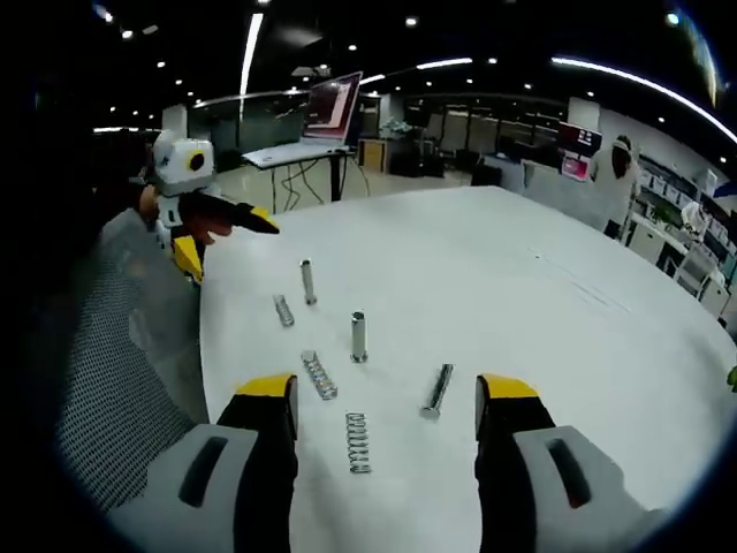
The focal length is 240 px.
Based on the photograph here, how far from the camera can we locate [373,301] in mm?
292

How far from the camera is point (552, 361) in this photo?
8.80 inches

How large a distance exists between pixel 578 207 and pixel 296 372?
1238 mm

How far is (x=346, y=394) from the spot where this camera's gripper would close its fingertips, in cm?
8.6

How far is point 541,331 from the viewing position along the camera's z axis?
0.263 m

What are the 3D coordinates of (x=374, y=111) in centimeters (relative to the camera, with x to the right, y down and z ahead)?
(-6.3, -323.3, 410.7)

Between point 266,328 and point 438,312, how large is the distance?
198 mm

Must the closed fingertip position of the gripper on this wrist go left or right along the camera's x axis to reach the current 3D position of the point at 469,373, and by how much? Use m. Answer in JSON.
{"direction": "right", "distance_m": 0.086}

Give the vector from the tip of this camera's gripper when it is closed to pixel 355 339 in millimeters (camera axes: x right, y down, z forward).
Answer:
(-24, -4, 83)

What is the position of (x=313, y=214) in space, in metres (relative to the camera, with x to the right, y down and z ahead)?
(-0.132, -0.120, 0.483)

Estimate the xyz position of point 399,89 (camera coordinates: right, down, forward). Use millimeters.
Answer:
(415, -3633, 3816)

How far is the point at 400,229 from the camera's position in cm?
45.4

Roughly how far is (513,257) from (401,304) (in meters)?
0.266

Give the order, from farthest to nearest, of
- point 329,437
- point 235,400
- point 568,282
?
point 568,282, point 329,437, point 235,400

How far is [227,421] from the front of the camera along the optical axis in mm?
59

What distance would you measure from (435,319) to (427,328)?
19mm

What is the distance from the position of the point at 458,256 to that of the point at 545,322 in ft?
0.589

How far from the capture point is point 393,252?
15.14 inches

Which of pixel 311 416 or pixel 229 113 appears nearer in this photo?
pixel 311 416

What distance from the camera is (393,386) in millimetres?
202

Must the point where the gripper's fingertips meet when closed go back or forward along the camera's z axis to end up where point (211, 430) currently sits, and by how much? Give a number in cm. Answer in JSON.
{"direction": "back", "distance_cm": 7.4}

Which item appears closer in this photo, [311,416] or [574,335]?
[311,416]

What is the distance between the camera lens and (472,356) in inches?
9.16

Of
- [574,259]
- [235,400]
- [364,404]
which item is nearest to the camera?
[235,400]

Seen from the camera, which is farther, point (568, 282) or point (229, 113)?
point (229, 113)

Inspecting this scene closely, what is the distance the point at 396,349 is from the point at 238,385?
0.525ft

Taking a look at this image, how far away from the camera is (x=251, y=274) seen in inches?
12.37
